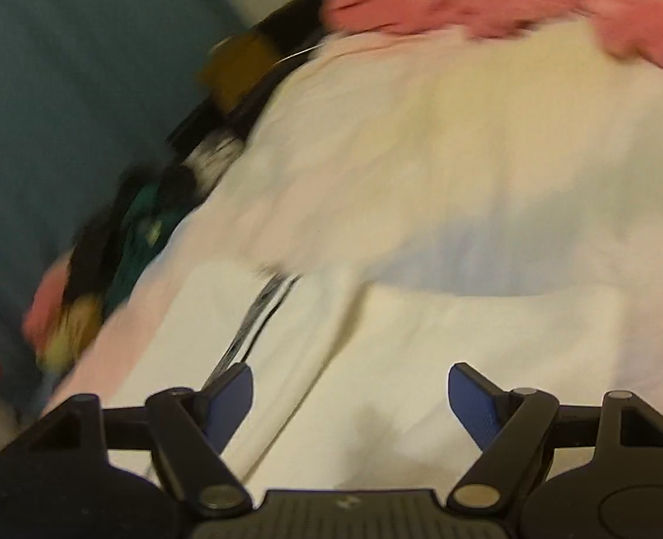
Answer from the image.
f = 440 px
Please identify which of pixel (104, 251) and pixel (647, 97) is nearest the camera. pixel (647, 97)
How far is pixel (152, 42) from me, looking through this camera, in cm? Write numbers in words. one hundred forty-three centimetres
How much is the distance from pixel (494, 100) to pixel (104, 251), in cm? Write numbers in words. one hundred seven centimetres
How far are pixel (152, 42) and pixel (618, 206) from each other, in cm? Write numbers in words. one hundred seventy-one centimetres
